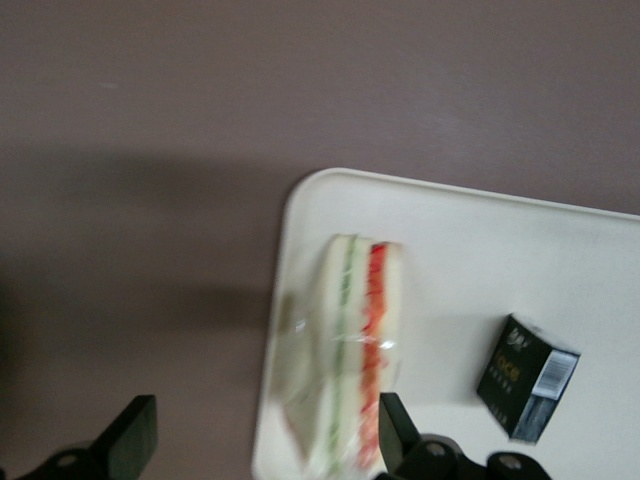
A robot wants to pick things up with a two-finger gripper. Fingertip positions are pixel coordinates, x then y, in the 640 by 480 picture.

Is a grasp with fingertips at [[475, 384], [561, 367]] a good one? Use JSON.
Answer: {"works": true}

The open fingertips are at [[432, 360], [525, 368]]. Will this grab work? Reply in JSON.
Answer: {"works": false, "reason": "finger_hits_object"}

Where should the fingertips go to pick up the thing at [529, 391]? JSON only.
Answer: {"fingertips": [[492, 422], [548, 323]]}

